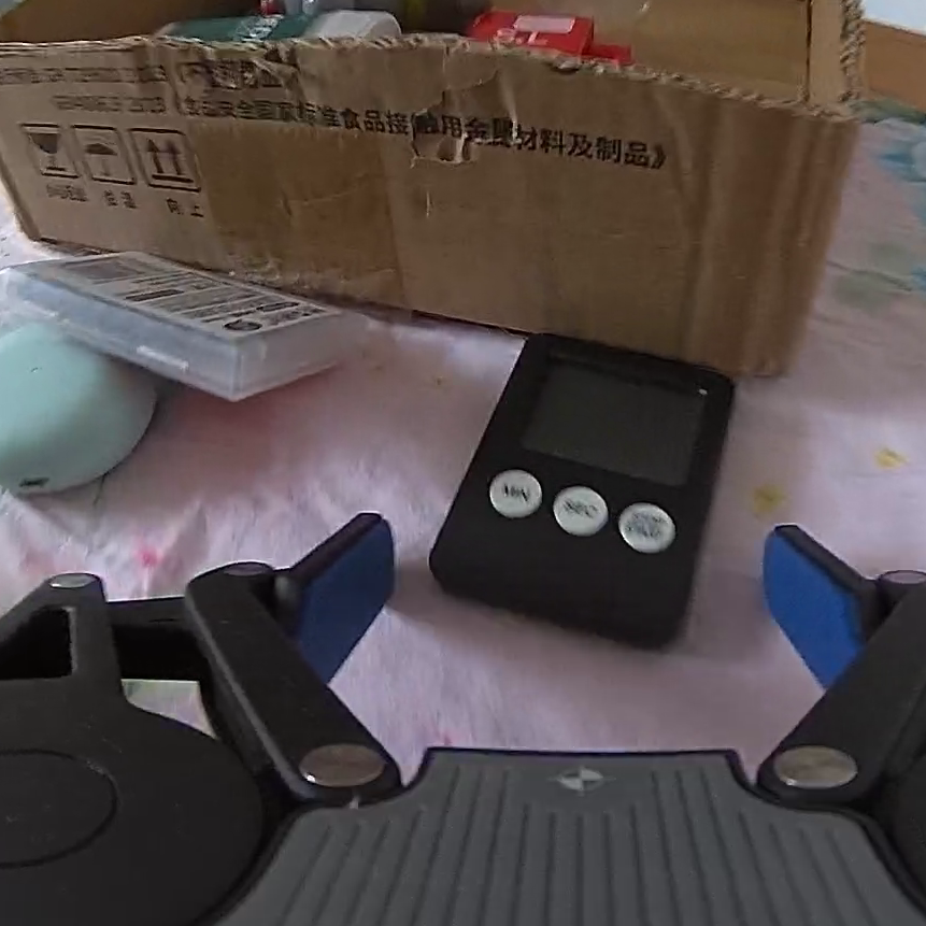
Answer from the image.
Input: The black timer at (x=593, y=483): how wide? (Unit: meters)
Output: 0.052 m
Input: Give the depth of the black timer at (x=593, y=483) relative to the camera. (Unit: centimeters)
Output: 16.8 cm
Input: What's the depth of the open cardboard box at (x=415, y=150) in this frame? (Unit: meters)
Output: 0.167 m
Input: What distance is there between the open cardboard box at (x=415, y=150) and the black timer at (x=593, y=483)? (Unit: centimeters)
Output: 8.1 cm
